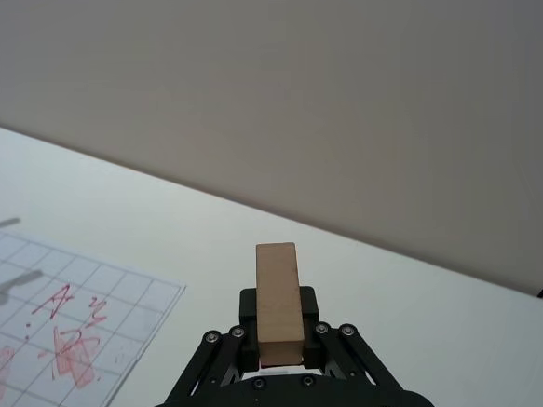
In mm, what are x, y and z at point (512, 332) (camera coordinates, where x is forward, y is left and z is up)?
(314, -207, -111)

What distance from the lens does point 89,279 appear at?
31.0 cm

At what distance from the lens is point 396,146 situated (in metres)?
0.325

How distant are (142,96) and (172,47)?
0.071m

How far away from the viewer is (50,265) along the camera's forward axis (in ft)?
1.041

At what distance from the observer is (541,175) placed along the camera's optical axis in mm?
294

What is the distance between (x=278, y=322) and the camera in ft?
0.485

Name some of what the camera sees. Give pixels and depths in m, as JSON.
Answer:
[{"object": "stamp", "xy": [277, 280], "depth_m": 0.159}]

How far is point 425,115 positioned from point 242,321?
0.236 metres

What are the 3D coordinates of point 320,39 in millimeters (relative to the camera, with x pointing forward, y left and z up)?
(297, -40, 133)

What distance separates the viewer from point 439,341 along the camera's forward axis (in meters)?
0.301

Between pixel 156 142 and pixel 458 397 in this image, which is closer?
pixel 458 397

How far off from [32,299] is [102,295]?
0.053m

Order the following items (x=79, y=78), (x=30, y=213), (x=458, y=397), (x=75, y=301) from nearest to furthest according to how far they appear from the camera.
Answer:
(x=458, y=397) < (x=75, y=301) < (x=30, y=213) < (x=79, y=78)

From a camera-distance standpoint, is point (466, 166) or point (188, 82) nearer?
point (466, 166)

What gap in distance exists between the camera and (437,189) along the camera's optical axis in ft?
1.093

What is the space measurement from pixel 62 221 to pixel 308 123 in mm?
262

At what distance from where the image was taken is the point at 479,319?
1.052ft
